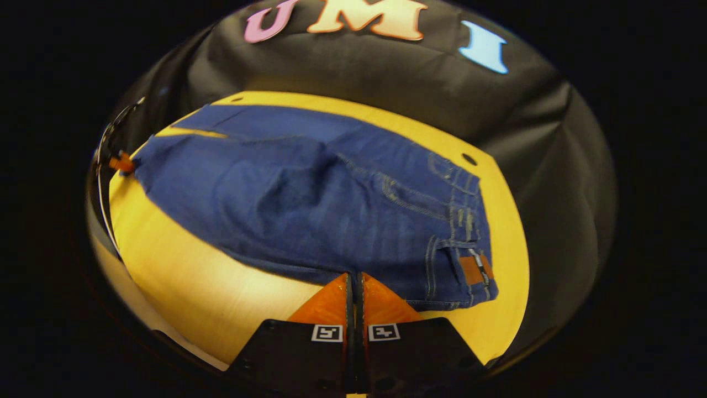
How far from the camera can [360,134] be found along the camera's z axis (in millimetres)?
341

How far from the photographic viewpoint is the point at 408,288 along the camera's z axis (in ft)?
0.534

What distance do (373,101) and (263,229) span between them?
564 millimetres

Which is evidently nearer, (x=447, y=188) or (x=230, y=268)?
(x=230, y=268)

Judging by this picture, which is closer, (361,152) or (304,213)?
(304,213)

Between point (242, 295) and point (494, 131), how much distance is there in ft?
2.556

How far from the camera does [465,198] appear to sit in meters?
0.273

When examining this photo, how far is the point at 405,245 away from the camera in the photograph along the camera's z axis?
195mm

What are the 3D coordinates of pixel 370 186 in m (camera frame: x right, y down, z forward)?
(0.025, -0.028, 0.244)

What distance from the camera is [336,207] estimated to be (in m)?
0.210

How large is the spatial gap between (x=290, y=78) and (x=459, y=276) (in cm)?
80.9

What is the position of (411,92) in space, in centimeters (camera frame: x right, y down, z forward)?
(18.6, -39.8, 43.2)

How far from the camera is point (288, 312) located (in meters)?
0.134

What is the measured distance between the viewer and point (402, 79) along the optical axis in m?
0.406

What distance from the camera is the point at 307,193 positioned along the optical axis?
211 millimetres

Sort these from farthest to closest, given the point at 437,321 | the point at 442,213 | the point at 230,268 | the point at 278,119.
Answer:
the point at 278,119, the point at 442,213, the point at 230,268, the point at 437,321

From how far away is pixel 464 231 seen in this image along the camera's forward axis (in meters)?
0.225

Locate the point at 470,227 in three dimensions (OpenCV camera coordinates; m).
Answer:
(0.185, 0.042, 0.233)

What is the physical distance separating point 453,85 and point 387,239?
0.552 meters

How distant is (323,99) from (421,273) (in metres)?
0.619

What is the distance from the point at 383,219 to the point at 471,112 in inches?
21.13

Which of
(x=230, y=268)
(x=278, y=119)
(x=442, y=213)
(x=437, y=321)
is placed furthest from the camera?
(x=278, y=119)

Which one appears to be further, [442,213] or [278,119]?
[278,119]
